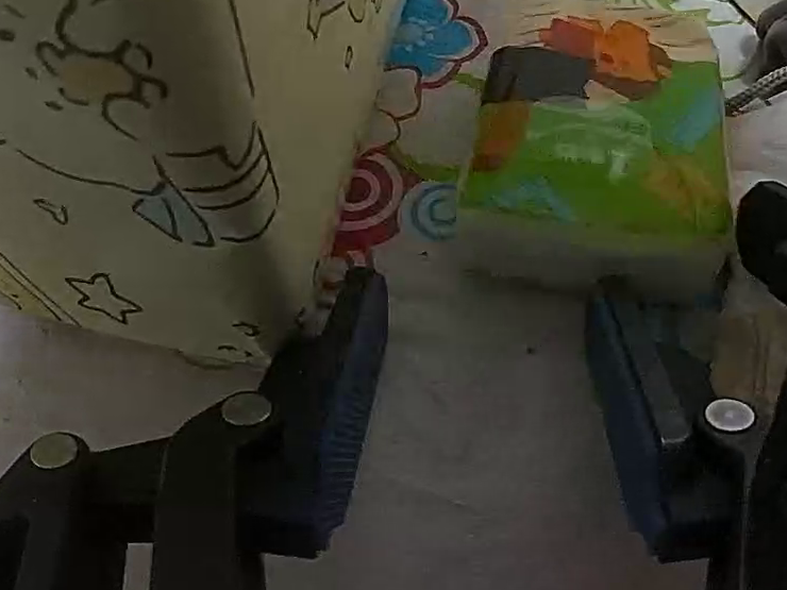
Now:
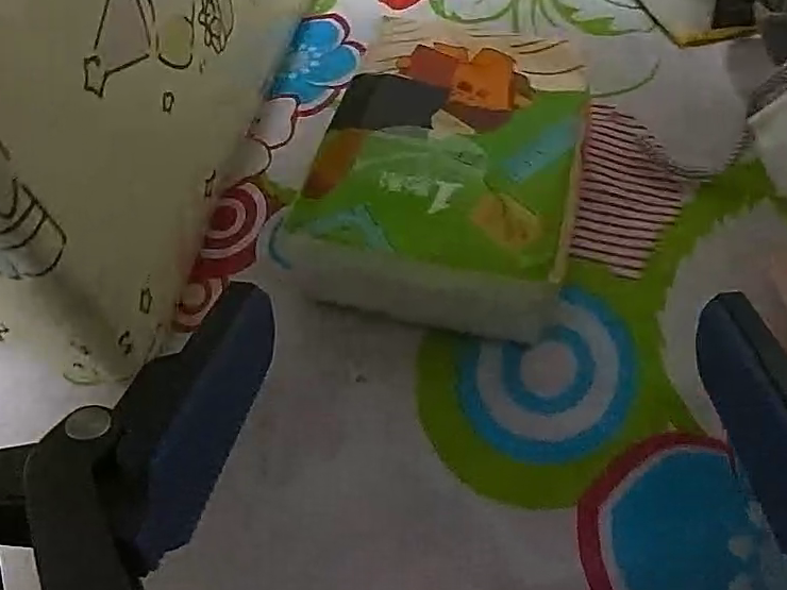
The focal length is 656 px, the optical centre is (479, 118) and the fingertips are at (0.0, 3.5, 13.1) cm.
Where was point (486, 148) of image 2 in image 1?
[646, 116]
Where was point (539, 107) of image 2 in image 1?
[682, 78]
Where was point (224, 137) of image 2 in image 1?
[365, 104]
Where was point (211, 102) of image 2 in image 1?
[367, 64]
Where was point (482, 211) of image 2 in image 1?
[658, 179]
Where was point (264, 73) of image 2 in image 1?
[385, 43]
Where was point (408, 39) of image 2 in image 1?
[543, 13]
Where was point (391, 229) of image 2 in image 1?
[574, 198]
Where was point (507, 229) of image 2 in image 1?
[687, 195]
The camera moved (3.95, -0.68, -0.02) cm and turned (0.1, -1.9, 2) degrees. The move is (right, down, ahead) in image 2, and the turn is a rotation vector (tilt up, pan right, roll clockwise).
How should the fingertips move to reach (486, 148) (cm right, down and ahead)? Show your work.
In image 1: (646, 116)
Lens distortion: small
Corrected for the turn = (646, 116) rotated by (-0.1, 1.9, -2) degrees = (669, 111)
Disparity in x = 669 - 486 = 183 px
Pixels from centre = 669 - 479 = 190 px
Depth = (focal length * move right - pixels from centre * move ahead) / disparity = (656 * 3.95 - 190 * (-0.02)) / 183 = (2591.2 - (-3.8)) / 183 = 2595 / 183 = 14.2 cm
Right of the camera = (x - centre x) * depth / focal length = (486 - 479) * 14.2 / 656 = 0.2 cm
Down from the camera = (y - centre y) * depth / focal length = (148 - 118) * 14.2 / 656 = 0.6 cm
Offset = (right, down, depth) - fingertips = (0.2, 0.6, 14.2) - (0.0, 3.5, 13.1) = (0.2, -2.9, 1.1) cm
Would closing now pinch that exact spot? no
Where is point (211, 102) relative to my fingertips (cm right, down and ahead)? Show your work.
In image 1: (367, 64)
Lens distortion: too large to triangulate
Estimated depth: about 13.5 cm
Right of the camera: about -5.9 cm
Down from the camera: about -0.4 cm
Offset = (right, down, depth) - fingertips = (-5.9, -0.4, 13.5) - (0.0, 3.5, 13.1) = (-5.9, -3.9, 0.4) cm
Would closing now pinch that exact spot? no
